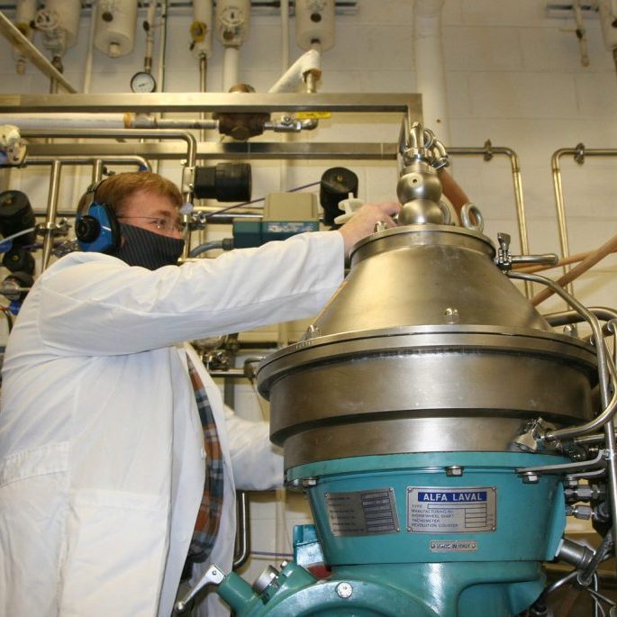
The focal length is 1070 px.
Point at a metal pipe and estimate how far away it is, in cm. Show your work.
Location: (122, 134)
Endpoints: (23, 131), (196, 141)
Apparent span = √((196 − 23)² + (141 − 131)²) = 173 px
Real span ≈ 51.6 cm
Depth = focal length × real span ÷ apparent span = 1070 × 51.6 ÷ 173 = 319.1 cm
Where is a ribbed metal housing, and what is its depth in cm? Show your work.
Location: (422, 357)
Endpoints: (258, 384), (585, 343)
Apparent span = √((585 − 258)² + (384 − 343)²) = 330 px
Real span ≈ 55.5 cm
Depth = focal length × real span ÷ apparent span = 1070 × 55.5 ÷ 330 = 180.0 cm
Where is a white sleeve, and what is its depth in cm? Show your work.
Location: (184, 296)
Endpoints: (40, 318), (340, 272)
Apparent span = √((340 − 40)² + (318 − 272)²) = 304 px
Real span ≈ 58.8 cm
Depth = focal length × real span ÷ apparent span = 1070 × 58.8 ÷ 304 = 207.0 cm
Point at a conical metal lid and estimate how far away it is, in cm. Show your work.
Location: (426, 284)
Endpoints: (341, 285), (512, 284)
Apparent span = √((512 − 341)² + (285 − 284)²) = 171 px
Real span ≈ 30.4 cm
Depth = focal length × real span ÷ apparent span = 1070 × 30.4 ÷ 171 = 190.2 cm
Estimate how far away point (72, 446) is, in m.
2.102
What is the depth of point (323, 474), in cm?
183.2
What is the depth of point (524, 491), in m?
1.799
